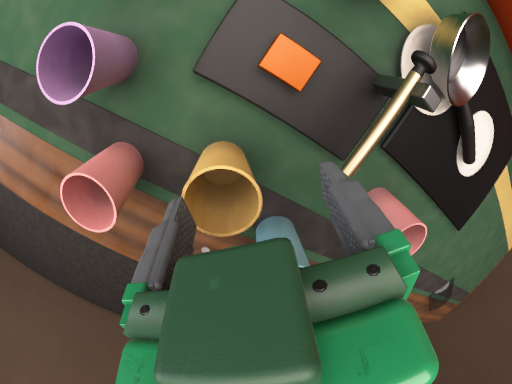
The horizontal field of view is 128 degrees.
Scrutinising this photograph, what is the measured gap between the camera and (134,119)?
20.3 cm

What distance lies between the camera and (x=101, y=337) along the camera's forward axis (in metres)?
1.464

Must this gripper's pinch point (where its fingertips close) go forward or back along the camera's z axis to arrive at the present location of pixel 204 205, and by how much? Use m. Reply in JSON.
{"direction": "forward", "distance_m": 0.041}

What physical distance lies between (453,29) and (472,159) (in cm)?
19.5

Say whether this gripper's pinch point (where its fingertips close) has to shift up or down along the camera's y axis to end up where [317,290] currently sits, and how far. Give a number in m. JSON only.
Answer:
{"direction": "down", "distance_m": 0.026}

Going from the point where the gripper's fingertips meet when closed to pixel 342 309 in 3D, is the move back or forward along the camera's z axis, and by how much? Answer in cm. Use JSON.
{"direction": "back", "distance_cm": 10.3}

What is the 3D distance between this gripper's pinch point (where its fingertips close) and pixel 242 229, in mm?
33

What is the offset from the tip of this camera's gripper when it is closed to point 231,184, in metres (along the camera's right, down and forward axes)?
(-0.024, -0.011, 0.084)

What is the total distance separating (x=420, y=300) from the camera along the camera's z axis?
0.525 m

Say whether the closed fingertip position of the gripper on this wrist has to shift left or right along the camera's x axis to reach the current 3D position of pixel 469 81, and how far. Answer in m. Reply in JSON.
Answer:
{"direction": "right", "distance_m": 0.259}

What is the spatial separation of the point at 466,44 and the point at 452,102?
93 mm

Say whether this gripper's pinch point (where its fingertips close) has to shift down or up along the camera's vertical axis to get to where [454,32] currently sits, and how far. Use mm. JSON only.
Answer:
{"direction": "up", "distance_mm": 142}

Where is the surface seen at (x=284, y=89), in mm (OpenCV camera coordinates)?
(26, -93, 193)

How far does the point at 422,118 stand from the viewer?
21.3 cm

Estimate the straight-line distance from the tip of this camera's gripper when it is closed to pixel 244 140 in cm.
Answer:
8.8

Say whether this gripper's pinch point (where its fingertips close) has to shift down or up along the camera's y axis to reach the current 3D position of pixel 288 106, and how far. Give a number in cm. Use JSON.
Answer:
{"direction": "up", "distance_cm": 8.3}

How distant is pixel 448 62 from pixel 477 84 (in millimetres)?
103

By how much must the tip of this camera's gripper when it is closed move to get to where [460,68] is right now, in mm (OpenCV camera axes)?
(251, -154, 13)

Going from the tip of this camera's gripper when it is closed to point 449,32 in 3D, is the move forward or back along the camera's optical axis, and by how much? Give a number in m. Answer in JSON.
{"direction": "back", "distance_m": 0.042}

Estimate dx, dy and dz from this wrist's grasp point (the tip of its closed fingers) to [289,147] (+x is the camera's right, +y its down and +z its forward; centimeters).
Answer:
(3.6, -5.0, 7.6)
